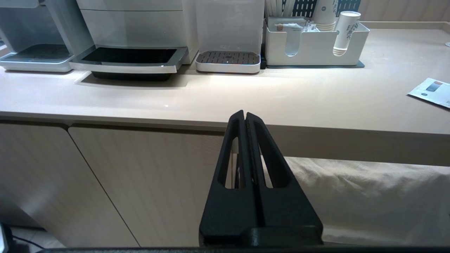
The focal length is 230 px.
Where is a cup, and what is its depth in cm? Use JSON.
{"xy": [347, 25], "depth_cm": 62.6}
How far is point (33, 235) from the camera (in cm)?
125.0
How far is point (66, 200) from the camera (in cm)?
80.9
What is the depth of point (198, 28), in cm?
67.4
